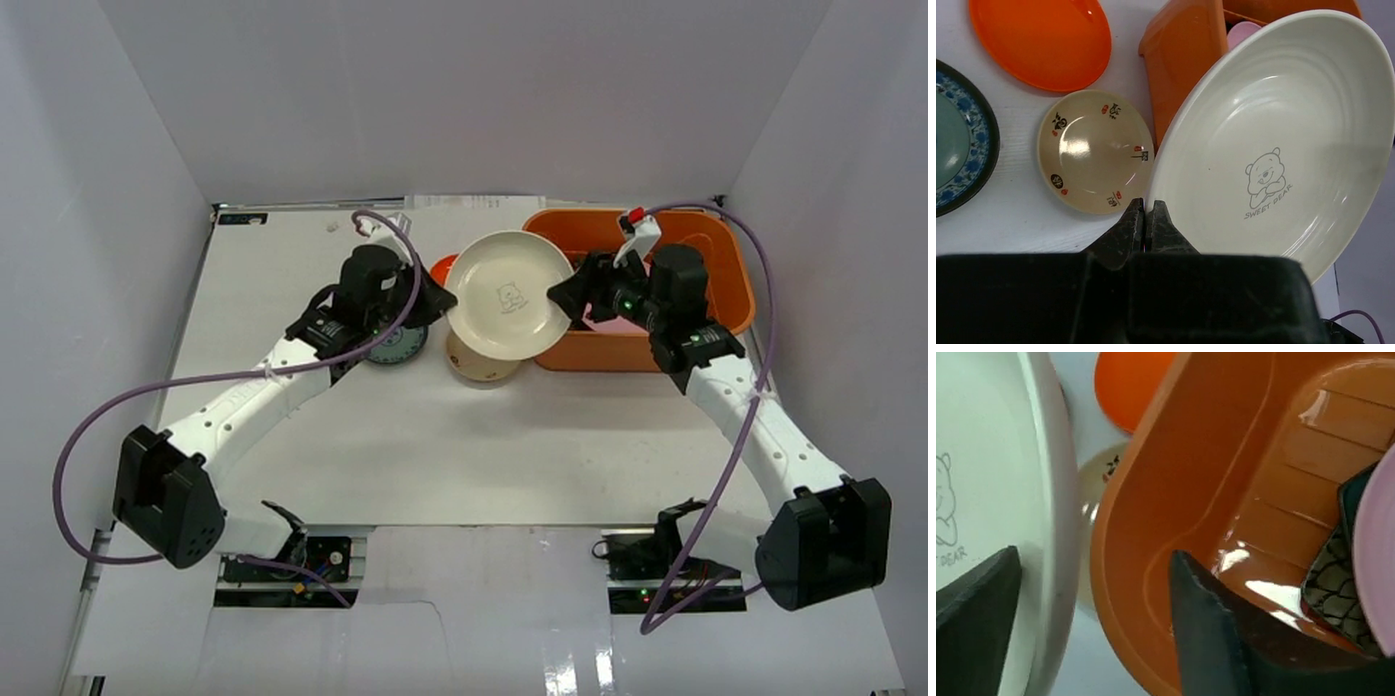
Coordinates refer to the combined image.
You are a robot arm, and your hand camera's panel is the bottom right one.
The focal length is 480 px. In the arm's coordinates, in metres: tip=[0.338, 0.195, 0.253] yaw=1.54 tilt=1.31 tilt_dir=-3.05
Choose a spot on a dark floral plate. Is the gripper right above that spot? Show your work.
Dark floral plate: at (1338, 574)
Spot straight below the gripper: (1094, 561)
Error right in the picture ≈ 0.074 m
Error up in the picture ≈ 0.030 m (measured in the arm's xy plane; from this camera angle, the point appears below the landing spot)
Picture right, in the arm's axes = (cos(yaw), sin(yaw)) = (cos(1.54), sin(1.54)) = (0.031, 1.000)
Picture up, in the arm's axes = (-sin(yaw), cos(yaw)) = (-1.000, 0.031)
Move = error right * picture right + error up * picture up = 0.074 * (0.031, 1.000) + 0.030 * (-1.000, 0.031) = (-0.028, 0.075) m
Goal = tip + move = (0.338, 0.195) + (-0.028, 0.075) = (0.310, 0.270) m
Length of the move = sqrt((-0.028)^2 + 0.075^2) = 0.080 m
Lined up (within 0.02 m)? 0.080 >= 0.02, so no
